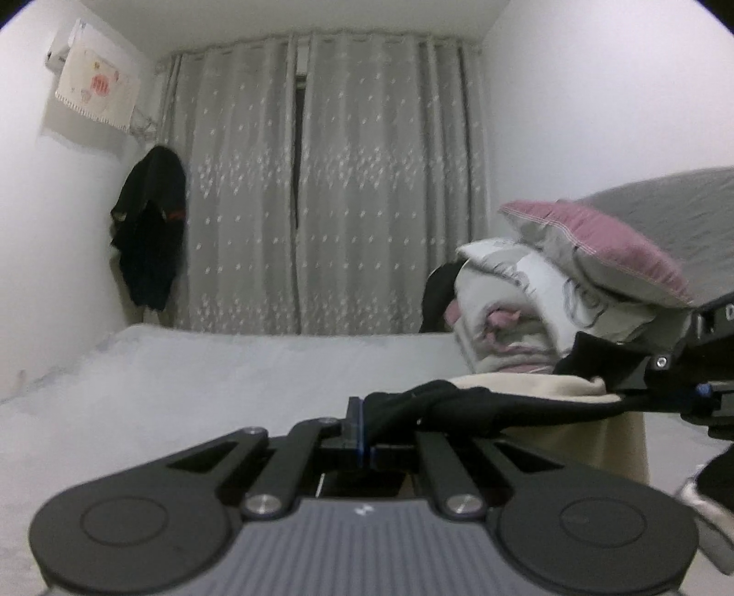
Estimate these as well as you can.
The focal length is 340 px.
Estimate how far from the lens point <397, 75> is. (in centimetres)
203.4 cm from the camera.

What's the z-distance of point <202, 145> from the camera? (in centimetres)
The camera is 204.4 cm from point <202, 145>.

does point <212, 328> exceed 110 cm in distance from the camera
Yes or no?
yes

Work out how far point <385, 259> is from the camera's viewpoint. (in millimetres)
2304 mm.

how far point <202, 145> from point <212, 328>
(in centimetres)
135.1 cm or so.

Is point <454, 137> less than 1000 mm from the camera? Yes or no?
no

